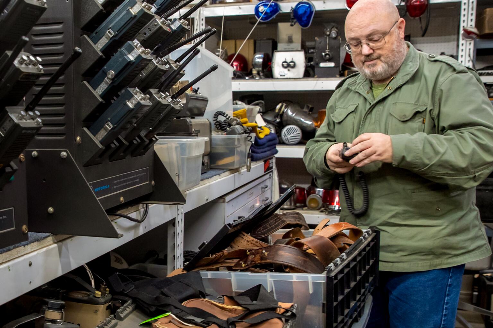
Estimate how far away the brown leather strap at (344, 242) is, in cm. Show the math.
Endpoints: (340, 252), (354, 240)
True size ≈ 5.7 cm
Size in pixels = sqrt((354 - 340)^2 + (252 - 240)^2) = 18 px
Focal length ≈ 450 px
Depth = focal length * true size / size in pixels = 450 * 5.7 / 18 = 142.5 cm
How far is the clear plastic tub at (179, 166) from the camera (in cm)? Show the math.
Endpoints: (181, 136), (181, 192)
True size ≈ 17.2 cm
Size in pixels = 192 - 136 = 56 px
Depth = focal length * true size / size in pixels = 450 * 17.2 / 56 = 138.2 cm
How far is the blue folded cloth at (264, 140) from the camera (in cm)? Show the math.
Endpoints: (254, 140), (277, 138)
True size ≈ 13.4 cm
Size in pixels = sqrt((277 - 254)^2 + (140 - 138)^2) = 23 px
Depth = focal length * true size / size in pixels = 450 * 13.4 / 23 = 262.2 cm
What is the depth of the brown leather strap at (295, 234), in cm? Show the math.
Endpoints: (282, 236), (305, 237)
True size ≈ 7.9 cm
Size in pixels = sqrt((305 - 282)^2 + (237 - 236)^2) = 23 px
Depth = focal length * true size / size in pixels = 450 * 7.9 / 23 = 154.6 cm
